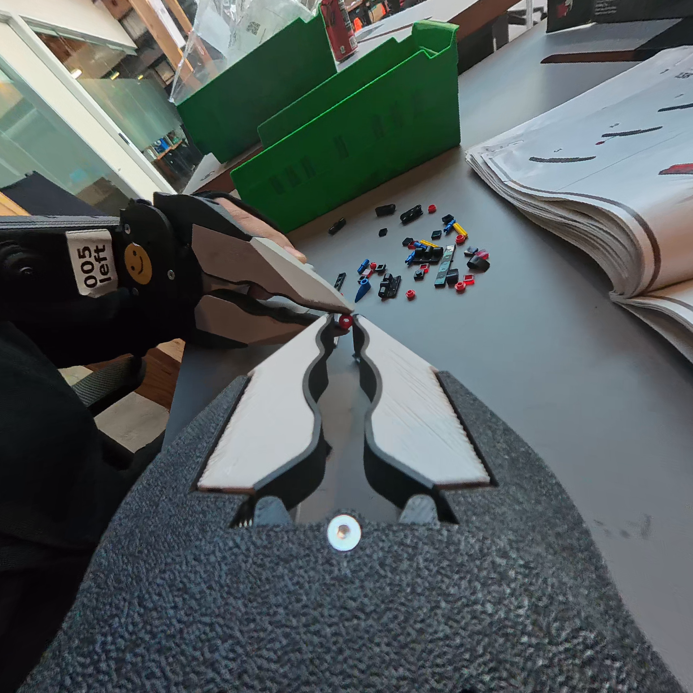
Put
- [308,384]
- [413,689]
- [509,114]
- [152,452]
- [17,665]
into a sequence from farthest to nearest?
1. [152,452]
2. [509,114]
3. [17,665]
4. [308,384]
5. [413,689]

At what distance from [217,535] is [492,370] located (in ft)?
0.536

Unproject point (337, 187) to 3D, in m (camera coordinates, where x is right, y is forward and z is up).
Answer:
(-0.012, 0.384, 0.210)

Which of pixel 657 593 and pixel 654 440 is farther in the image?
pixel 654 440

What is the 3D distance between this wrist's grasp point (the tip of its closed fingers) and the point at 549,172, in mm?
215

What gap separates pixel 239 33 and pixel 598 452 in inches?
26.00

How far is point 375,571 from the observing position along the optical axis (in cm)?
4.7

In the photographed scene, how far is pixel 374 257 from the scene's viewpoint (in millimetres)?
296

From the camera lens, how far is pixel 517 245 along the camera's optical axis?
8.69 inches

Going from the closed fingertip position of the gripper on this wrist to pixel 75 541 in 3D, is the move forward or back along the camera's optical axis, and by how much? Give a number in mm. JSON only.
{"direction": "forward", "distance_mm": 95}

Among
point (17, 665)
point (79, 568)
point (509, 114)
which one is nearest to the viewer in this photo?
point (17, 665)

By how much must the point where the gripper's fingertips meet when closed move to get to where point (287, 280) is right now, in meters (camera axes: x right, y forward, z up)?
(-0.030, -0.003, 0.020)

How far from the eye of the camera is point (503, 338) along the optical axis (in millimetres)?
181

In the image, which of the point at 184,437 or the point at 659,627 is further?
the point at 659,627

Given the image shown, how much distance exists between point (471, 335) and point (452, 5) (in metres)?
0.727

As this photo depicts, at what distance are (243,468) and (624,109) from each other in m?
0.388

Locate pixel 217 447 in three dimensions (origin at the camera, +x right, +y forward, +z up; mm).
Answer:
(-31, 71, -25)

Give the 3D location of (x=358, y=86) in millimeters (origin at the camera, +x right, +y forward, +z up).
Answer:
(19, 452, 404)

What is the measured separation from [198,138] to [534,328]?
63.9cm

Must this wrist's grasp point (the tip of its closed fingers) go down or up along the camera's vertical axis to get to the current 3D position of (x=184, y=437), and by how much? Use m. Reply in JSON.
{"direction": "down", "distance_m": 0.037}

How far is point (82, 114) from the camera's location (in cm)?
351.5

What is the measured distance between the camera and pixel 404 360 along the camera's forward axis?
103mm

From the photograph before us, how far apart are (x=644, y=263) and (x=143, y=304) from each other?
0.281 meters

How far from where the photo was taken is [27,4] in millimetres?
3319

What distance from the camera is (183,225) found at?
0.166 m

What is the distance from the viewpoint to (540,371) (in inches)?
6.30
